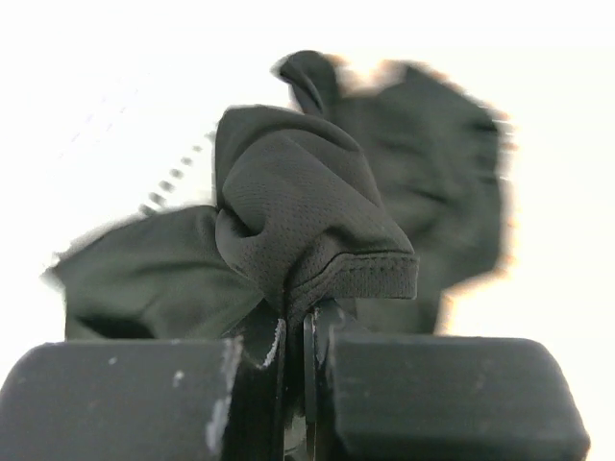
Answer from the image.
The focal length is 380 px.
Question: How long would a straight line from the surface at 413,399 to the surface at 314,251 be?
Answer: The straight-line distance between the surface at 413,399 and the surface at 314,251 is 8.7 cm.

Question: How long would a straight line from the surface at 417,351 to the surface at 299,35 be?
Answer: The straight-line distance between the surface at 417,351 and the surface at 299,35 is 23.5 cm.

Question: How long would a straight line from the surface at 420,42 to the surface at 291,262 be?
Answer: The straight-line distance between the surface at 420,42 and the surface at 291,262 is 19.0 cm.

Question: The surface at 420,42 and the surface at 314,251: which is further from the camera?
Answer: Looking at the surface at 420,42 and the surface at 314,251, the one further back is the surface at 420,42.

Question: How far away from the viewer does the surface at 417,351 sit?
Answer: The distance between the lens and the surface at 417,351 is 3.4 cm.

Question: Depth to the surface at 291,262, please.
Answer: Measured from the camera, the surface at 291,262 is 11.5 cm away.

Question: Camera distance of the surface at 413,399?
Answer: The scene depth at the surface at 413,399 is 3.1 cm.

